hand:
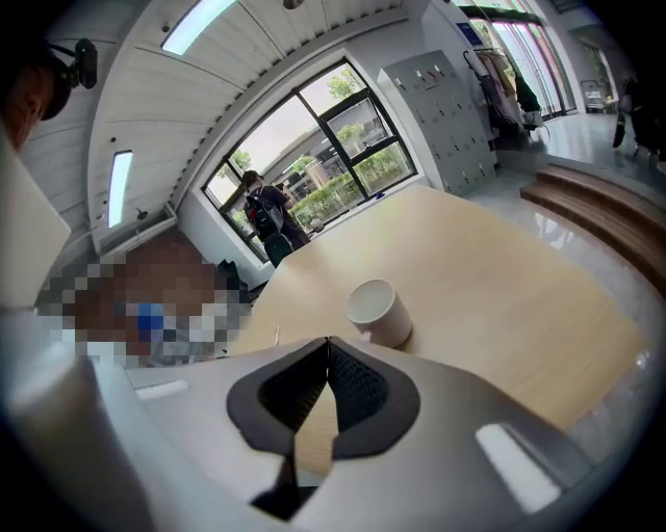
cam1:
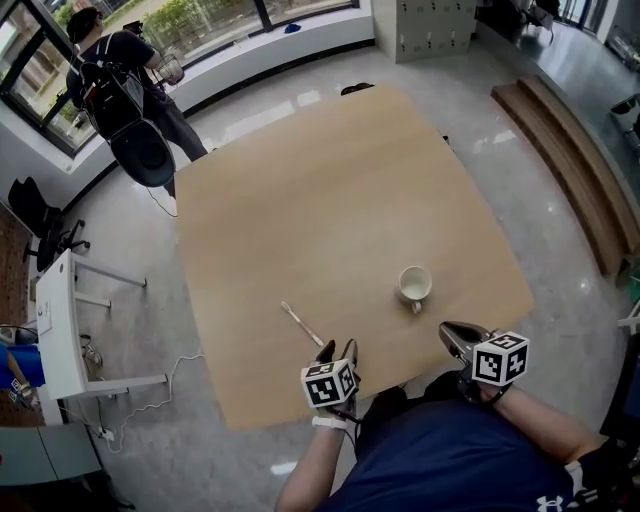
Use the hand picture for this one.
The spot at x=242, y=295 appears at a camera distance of 2.61 meters.
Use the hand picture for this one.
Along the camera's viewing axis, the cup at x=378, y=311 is 0.19 meters out.
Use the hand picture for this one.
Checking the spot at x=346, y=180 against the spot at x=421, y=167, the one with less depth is the spot at x=421, y=167.
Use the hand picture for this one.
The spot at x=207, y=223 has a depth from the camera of 2.61 meters.
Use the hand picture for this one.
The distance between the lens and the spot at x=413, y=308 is 0.26 meters.
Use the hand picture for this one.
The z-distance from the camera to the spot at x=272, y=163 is 2.29 meters.
